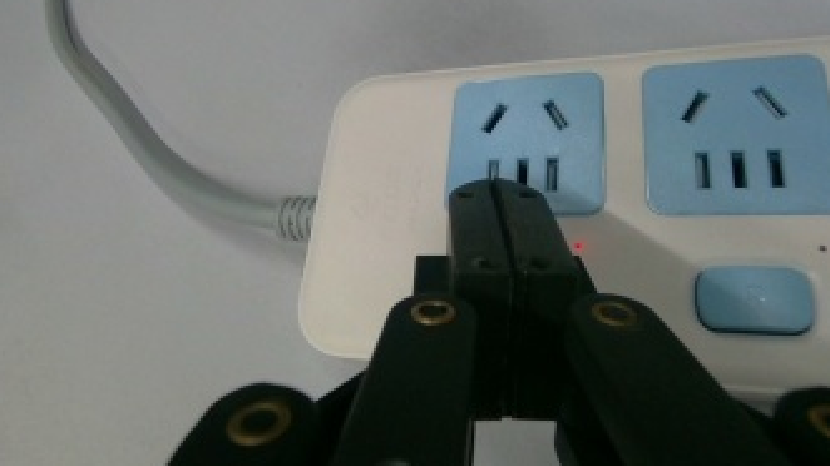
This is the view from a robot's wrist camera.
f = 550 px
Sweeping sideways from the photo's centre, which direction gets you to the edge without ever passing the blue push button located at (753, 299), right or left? left
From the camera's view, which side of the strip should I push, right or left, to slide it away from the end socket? right
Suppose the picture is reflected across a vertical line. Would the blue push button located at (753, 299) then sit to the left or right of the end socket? left
